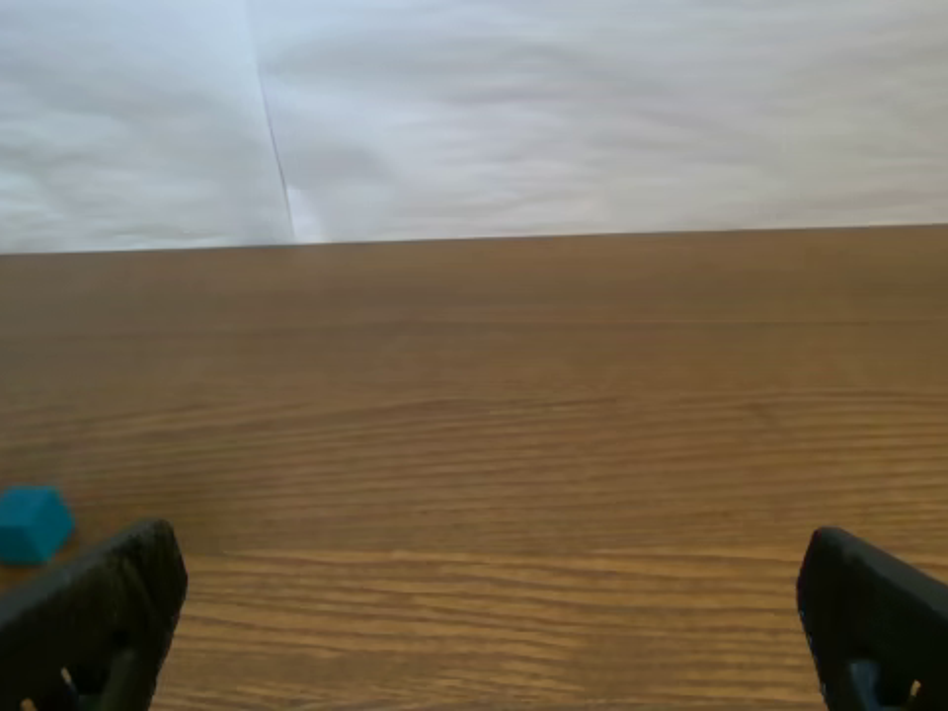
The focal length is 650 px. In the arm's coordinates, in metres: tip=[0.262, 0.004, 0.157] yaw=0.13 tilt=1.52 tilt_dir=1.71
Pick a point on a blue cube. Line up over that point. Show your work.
Blue cube: at (26, 522)
Where the gripper would land: below the image
Gap right in the image: about -0.234 m
Gap up in the image: about 0.151 m
Image right, in the arm's axes = (cos(yaw), sin(yaw)) = (cos(0.13), sin(0.13)) = (0.992, 0.130)
Image up, in the arm's axes = (-sin(yaw), cos(yaw)) = (-0.130, 0.992)
Move = gap right * image right + gap up * image up = -0.234 * (0.992, 0.130) + 0.151 * (-0.130, 0.992) = (-0.252, 0.119) m
Target = tip + move = (0.262, 0.004) + (-0.252, 0.119) = (0.010, 0.123) m
Length of the move = sqrt((-0.252)^2 + 0.119^2) = 0.279 m
Lined up before the move (within 0.02 m)? 0.279 >= 0.02, so no
